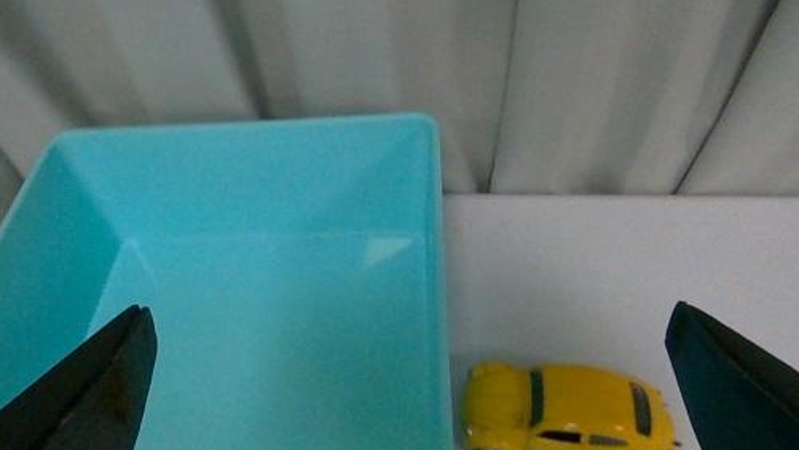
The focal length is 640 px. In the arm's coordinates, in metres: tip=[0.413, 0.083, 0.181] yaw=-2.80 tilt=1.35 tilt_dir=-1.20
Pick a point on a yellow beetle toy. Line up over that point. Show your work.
Yellow beetle toy: at (565, 420)
Going straight down, the gripper lands: below the picture
Gap right in the picture ≈ 0.074 m
Gap up in the picture ≈ 0.084 m
Picture right, in the arm's axes = (cos(yaw), sin(yaw)) = (cos(-2.80), sin(-2.80)) = (-0.942, -0.335)
Picture up, in the arm's axes = (-sin(yaw), cos(yaw)) = (0.335, -0.942)
Move = gap right · picture right + gap up · picture up = 0.074 · (-0.942, -0.335) + 0.084 · (0.335, -0.942) = (-0.042, -0.104) m
Goal = tip + move = (0.413, 0.083) + (-0.042, -0.104) = (0.371, -0.021) m
Length of the move = √((-0.042)² + (-0.104)²) = 0.112 m
Lined up already (within 0.02 m)? 0.112 ≥ 0.02, so no
